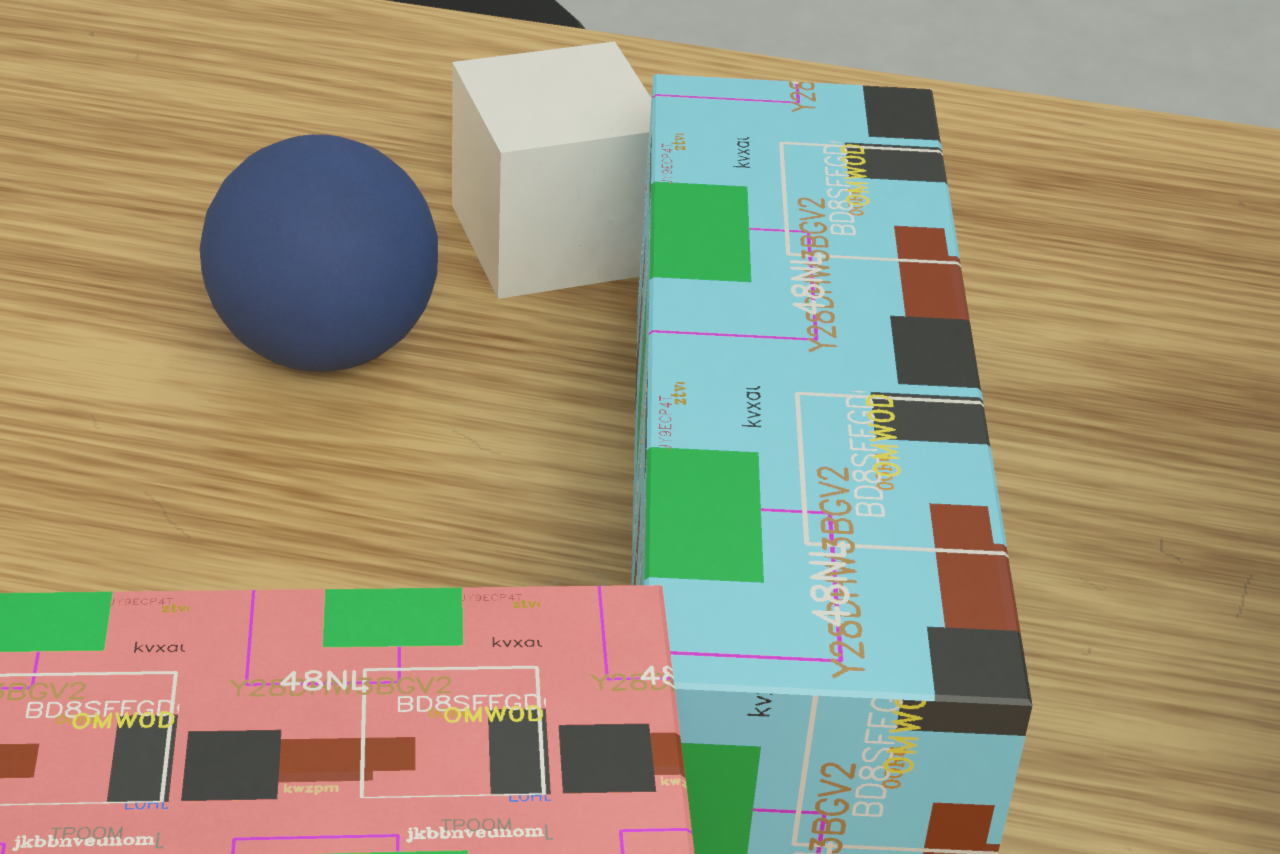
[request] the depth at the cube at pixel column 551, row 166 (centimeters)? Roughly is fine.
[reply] 57
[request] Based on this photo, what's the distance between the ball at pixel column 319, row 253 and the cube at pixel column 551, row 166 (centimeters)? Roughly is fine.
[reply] 7
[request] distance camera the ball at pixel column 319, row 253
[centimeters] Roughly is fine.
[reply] 53
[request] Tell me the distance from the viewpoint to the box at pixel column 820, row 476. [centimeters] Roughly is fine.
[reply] 44
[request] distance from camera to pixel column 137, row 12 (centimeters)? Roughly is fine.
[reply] 69
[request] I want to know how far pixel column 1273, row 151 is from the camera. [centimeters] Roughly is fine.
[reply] 67
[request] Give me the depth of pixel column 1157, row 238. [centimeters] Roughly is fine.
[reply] 63
